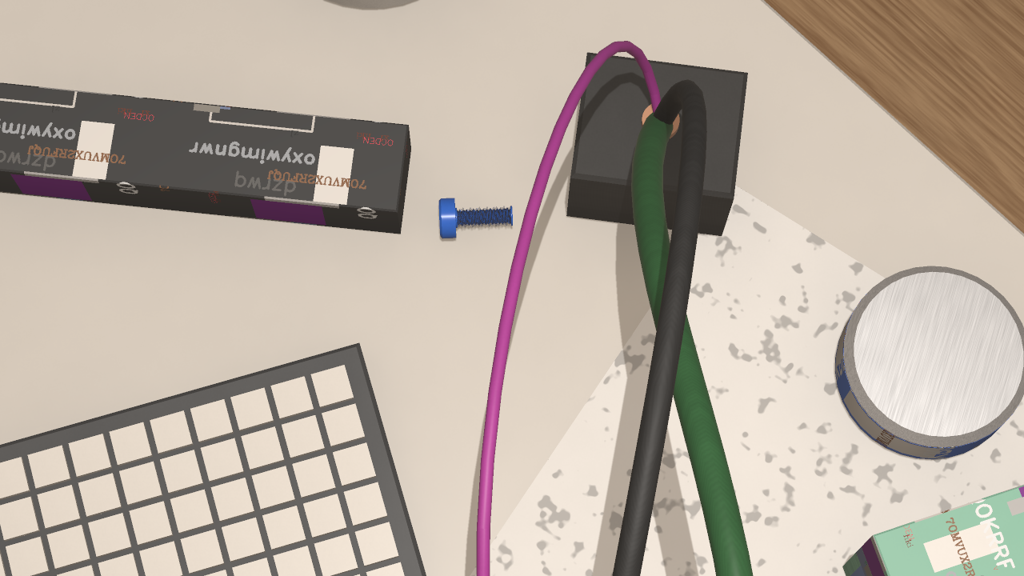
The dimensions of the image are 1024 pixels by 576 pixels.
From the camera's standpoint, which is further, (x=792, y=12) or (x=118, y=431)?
(x=792, y=12)

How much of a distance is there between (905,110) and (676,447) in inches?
29.93

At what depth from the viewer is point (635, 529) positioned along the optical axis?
78.3 centimetres

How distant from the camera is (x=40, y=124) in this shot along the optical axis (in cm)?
103.5

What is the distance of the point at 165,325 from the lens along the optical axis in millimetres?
1046

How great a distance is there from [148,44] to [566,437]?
281mm

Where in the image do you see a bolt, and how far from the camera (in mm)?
[469,217], 1047 mm

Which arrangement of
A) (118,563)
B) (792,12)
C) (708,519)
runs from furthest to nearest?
(792,12) > (118,563) > (708,519)

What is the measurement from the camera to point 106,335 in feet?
3.42

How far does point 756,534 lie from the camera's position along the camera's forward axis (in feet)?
3.35

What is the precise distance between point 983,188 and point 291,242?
0.80 meters

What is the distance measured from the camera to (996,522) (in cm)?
93.5

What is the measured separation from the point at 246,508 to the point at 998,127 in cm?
89.9

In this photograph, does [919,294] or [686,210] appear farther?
[919,294]

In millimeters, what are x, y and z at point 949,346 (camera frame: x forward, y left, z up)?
(1008, -198, -27)

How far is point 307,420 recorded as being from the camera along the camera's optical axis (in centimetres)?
101.6

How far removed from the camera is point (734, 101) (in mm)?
1014

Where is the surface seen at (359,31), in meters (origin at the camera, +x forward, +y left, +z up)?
(1.087, 0.074, 0.125)
